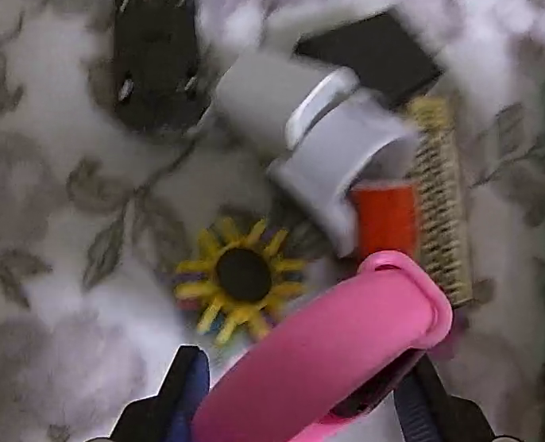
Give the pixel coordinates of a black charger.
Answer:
(370, 54)

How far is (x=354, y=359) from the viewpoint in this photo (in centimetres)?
7.9

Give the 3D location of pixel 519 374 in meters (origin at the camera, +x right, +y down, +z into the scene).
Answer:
(0.106, 0.066, 0.183)

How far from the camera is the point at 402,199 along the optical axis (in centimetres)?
15.4

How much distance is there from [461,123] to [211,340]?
14.4 cm

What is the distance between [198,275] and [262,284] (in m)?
0.019

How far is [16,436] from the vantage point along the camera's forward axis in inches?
5.73

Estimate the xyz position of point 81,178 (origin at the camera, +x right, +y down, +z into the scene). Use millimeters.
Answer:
(-72, -16, 174)

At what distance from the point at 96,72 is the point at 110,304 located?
9.4 cm

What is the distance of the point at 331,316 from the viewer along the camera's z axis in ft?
0.270

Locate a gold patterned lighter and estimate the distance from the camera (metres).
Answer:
(442, 205), 0.164 metres

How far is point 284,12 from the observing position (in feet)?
0.678

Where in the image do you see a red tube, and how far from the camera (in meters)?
[383,221], 0.151 meters

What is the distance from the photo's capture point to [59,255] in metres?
0.165

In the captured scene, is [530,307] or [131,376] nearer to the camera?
[131,376]

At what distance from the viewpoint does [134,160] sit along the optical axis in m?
0.179

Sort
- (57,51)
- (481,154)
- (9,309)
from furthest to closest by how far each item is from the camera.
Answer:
(481,154), (57,51), (9,309)

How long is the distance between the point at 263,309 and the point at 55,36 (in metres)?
0.148

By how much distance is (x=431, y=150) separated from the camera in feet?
0.557

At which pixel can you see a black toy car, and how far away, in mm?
(152, 54), 163 mm

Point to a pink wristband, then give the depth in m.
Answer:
(321,363), 0.078 m

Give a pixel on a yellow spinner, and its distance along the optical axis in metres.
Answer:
[239, 279], 0.134 metres

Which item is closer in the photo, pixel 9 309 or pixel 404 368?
pixel 404 368
